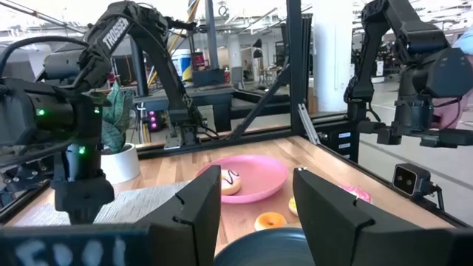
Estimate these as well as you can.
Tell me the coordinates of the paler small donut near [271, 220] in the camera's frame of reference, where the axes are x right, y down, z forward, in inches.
2.0, 5.1, 14.4
